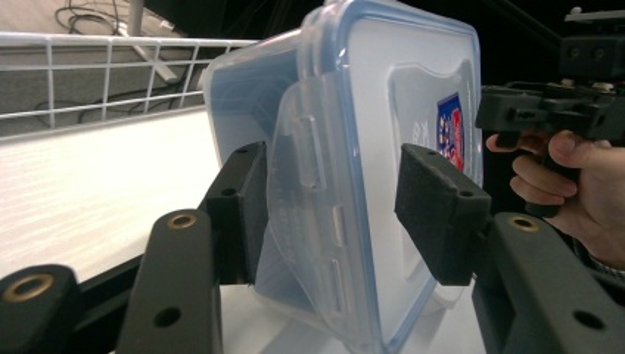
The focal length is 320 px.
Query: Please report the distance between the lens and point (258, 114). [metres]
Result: 0.139 m
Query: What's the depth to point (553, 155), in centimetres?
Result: 22.7 cm
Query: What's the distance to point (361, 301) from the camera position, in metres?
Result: 0.132 m
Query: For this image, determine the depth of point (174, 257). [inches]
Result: 2.5 in
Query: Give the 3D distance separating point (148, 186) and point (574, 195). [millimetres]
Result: 444 mm
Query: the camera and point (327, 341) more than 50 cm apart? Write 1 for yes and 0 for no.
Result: 0
